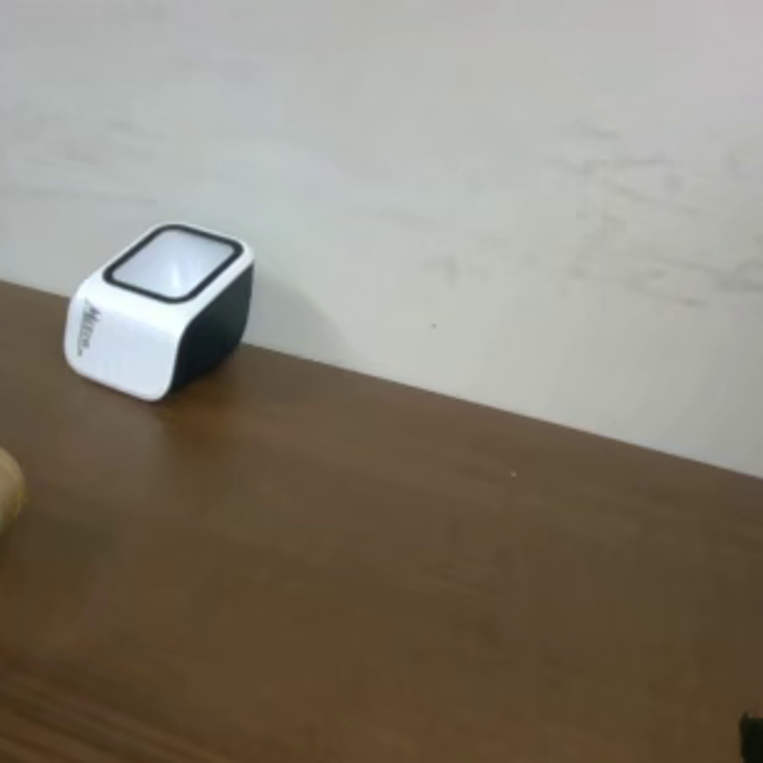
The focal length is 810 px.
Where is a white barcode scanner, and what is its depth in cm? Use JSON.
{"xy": [155, 322], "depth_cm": 52.6}
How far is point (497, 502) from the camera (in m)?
0.51
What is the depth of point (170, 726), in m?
0.31
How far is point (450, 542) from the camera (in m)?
0.46
